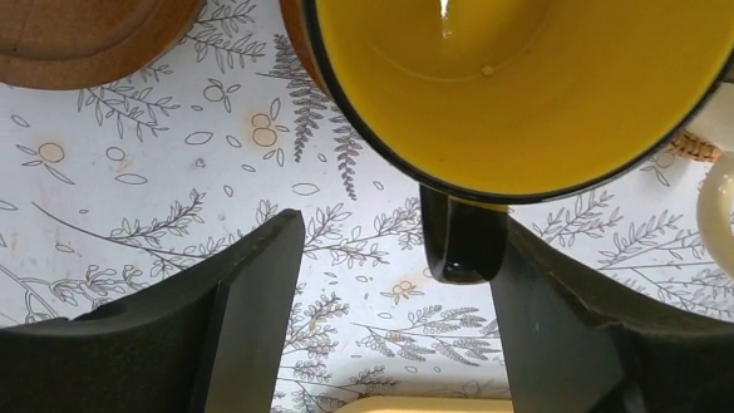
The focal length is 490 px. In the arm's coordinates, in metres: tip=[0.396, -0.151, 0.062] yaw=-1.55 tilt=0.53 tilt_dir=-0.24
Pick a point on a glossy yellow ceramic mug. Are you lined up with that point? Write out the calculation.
Glossy yellow ceramic mug: pixel (522, 16)
Spot straight below the gripper: (375, 162)
Gap right in the picture: about 0.039 m
Gap up in the picture: about 0.060 m
Picture right, in the arm's axes = (cos(yaw), sin(yaw)) = (cos(-1.55), sin(-1.55)) = (0.021, -1.000)
Picture up, in the arm's axes = (-sin(yaw), cos(yaw)) = (1.000, 0.021)
Move = gap right * picture right + gap up * picture up = 0.039 * (0.021, -1.000) + 0.060 * (1.000, 0.021) = (0.061, -0.038) m
New position = tip + move = (0.396, -0.151) + (0.061, -0.038) = (0.457, -0.189) m
Length of the move = sqrt(0.061^2 + (-0.038)^2) = 0.072 m
Lined up (within 0.02 m)? 0.072 >= 0.02, so no
